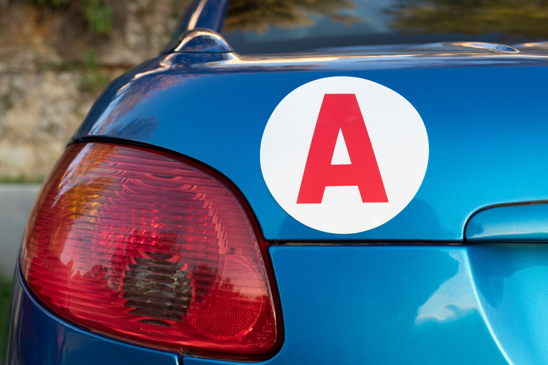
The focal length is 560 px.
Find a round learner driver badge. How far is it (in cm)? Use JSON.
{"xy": [344, 153], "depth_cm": 50.1}
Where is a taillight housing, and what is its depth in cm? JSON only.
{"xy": [150, 254], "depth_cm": 51.9}
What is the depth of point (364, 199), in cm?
49.5
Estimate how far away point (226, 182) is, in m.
0.517
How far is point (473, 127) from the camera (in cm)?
50.1
